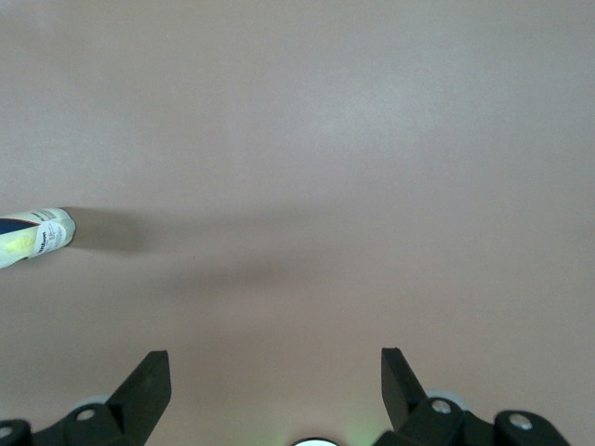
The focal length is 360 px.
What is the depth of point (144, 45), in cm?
57.5
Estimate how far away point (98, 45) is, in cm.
57.8
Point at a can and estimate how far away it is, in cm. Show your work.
Pixel: (33, 237)
Opposite edges: (26, 212), (40, 253)
Size in pixels = √((40 - 26)² + (253 - 212)²) = 43 px
Actual size ≈ 6.7 cm
Distance = focal length × actual size / size in pixels = 360 × 6.7 / 43 = 56.1 cm
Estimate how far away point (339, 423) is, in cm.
69.4
